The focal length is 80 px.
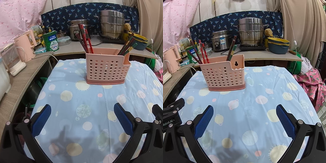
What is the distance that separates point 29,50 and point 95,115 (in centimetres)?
65.0

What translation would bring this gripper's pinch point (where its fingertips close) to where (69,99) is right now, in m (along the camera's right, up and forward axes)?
(-0.045, -0.034, 0.157)

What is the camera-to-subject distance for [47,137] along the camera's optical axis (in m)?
0.186

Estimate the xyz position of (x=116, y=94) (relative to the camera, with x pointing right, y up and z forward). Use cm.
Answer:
(14.1, -5.3, 28.7)

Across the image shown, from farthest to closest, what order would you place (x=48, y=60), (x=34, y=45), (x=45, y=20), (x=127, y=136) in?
(x=45, y=20)
(x=48, y=60)
(x=34, y=45)
(x=127, y=136)

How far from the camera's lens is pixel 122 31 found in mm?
602

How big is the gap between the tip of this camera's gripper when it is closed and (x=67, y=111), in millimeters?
150

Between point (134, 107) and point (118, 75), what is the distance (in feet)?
0.495

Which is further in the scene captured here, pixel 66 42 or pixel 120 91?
pixel 66 42

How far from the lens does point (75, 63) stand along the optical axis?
0.471 metres

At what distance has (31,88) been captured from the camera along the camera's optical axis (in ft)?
1.601

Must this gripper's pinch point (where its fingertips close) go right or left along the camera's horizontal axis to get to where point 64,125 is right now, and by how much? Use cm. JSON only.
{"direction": "left", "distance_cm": 5.6}

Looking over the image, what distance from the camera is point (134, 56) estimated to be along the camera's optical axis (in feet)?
2.075

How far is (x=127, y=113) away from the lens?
7.1 cm

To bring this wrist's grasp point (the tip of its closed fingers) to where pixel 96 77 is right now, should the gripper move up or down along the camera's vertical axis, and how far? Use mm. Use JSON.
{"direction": "up", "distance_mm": 52}

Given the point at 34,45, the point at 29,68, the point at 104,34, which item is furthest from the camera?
the point at 104,34

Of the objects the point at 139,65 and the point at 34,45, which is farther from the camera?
the point at 34,45

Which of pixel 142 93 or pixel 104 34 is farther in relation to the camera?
pixel 104 34

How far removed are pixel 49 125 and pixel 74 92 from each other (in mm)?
161

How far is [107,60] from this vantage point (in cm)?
25.0

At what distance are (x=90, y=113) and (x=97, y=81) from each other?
0.142 m

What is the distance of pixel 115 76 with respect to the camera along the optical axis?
0.303 meters

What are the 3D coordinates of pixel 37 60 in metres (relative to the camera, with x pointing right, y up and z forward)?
(-0.330, 0.154, 0.491)

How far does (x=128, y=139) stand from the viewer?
15.6 cm

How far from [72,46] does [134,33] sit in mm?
742

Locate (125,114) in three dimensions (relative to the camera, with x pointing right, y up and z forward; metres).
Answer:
(0.049, -0.037, 0.070)

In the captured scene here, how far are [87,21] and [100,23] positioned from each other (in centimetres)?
15.7
